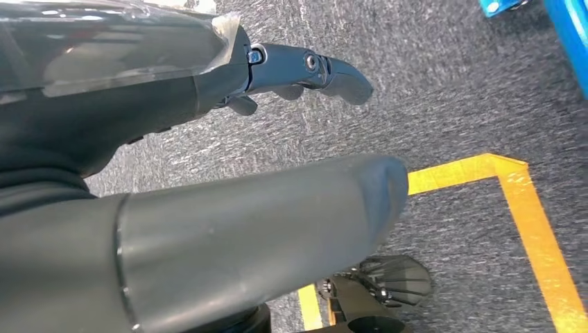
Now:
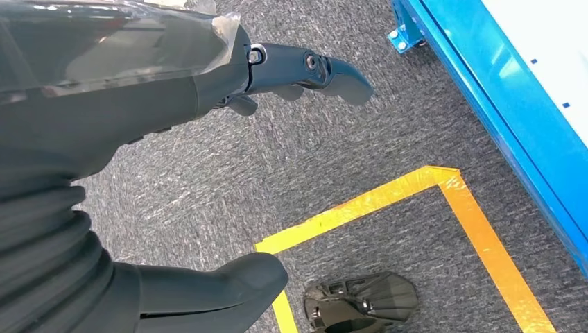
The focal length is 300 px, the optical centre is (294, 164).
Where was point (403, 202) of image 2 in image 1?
[452, 189]
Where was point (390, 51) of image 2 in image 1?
[470, 13]
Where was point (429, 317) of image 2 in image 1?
[459, 310]
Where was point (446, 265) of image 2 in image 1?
[488, 262]
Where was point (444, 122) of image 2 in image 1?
[521, 106]
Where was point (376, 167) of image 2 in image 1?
[429, 146]
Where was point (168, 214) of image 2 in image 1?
[195, 162]
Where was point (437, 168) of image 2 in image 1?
[501, 158]
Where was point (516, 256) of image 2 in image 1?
[574, 267]
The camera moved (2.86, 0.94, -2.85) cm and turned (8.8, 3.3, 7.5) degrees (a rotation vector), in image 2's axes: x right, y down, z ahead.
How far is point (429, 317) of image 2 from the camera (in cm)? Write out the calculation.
Same point in image 1: (459, 310)
Lens distortion: small
With the camera's turn undone = (459, 310) rotated by (-8.8, -3.3, -7.5) degrees = (471, 342)
Parallax in x = 471 - 429 = 42 px
Pixels from centre = 471 - 294 = 177 px
Depth = (focal length * move right - pixels from centre * move ahead) / parallax = (300 * 2.86 - 177 * (-2.85)) / 42 = (858 - (-504.45)) / 42 = 1362.45 / 42 = 32.4 cm
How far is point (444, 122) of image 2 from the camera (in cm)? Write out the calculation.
Same point in image 1: (521, 106)
Lens distortion: small
With the camera's turn undone = (521, 106) rotated by (-8.8, -3.3, -7.5) degrees = (484, 128)
Parallax in x = 484 - 444 = 40 px
Pixels from centre = 484 - 294 = 190 px
Depth = (focal length * move right - pixels from centre * move ahead) / parallax = (300 * 2.86 - 190 * (-2.85)) / 40 = (858 - (-541.5)) / 40 = 1399.5 / 40 = 35.0 cm
